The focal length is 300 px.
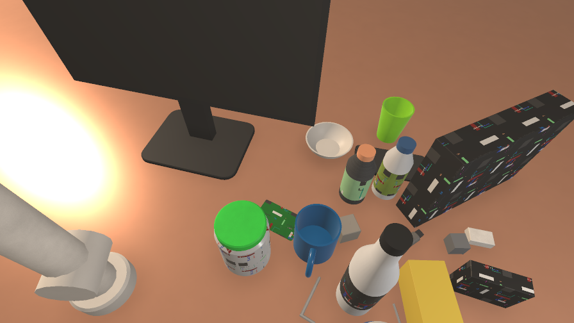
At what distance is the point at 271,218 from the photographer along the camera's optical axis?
1.876ft

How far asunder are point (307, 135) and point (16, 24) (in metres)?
1.088

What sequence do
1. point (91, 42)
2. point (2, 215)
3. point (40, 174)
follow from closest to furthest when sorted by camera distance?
point (2, 215)
point (91, 42)
point (40, 174)

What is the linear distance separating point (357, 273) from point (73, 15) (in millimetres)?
596

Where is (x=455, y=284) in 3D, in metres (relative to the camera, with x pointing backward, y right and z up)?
(-0.481, 0.272, -0.199)

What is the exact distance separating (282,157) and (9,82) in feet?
2.575

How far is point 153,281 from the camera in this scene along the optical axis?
0.498m

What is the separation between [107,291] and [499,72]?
1104mm

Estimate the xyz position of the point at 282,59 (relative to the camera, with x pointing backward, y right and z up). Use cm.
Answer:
(-45.9, -0.6, 15.7)

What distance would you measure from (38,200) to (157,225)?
0.828 ft

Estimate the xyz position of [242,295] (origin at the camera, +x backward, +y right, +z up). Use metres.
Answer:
(-0.486, -0.073, -0.219)

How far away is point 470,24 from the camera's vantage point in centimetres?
106.4

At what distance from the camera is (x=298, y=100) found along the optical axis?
1.687 feet

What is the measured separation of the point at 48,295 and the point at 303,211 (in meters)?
0.370

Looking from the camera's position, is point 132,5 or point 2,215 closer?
point 2,215

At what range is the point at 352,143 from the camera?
65.1 centimetres

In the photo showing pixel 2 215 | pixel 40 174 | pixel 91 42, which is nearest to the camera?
pixel 2 215

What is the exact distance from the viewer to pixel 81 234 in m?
0.409

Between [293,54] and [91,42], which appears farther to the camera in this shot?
[91,42]

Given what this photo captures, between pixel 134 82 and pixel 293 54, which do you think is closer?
pixel 293 54

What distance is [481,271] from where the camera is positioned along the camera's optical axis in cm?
44.6

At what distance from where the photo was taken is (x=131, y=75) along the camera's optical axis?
56.9 cm

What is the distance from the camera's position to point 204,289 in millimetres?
490
